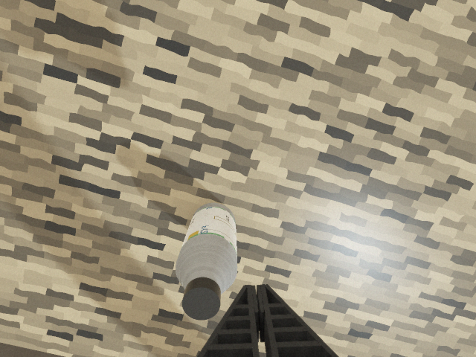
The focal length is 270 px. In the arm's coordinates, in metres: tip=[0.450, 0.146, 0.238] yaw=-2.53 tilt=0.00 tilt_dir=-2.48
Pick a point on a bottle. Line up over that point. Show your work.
Bottle: at (207, 260)
Where the gripper would land: (241, 189)
Error right in the image ≈ -0.035 m
Error up in the image ≈ -0.027 m
Image right, in the arm's axes = (cos(yaw), sin(yaw)) = (cos(-2.53), sin(-2.53)) = (-0.819, -0.574)
Image up, in the arm's axes = (-sin(yaw), cos(yaw)) = (0.574, -0.819)
Move = error right · image right + error up · image up = -0.035 · (-0.819, -0.574) + (-0.027) · (0.574, -0.819) = (0.013, 0.042) m
Target = tip + move = (0.450, 0.146) + (0.013, 0.042) = (0.463, 0.188) m
Length of the move = √(0.013² + 0.042²) = 0.044 m
Lined up already (within 0.02 m)? 0.044 ≥ 0.02, so no
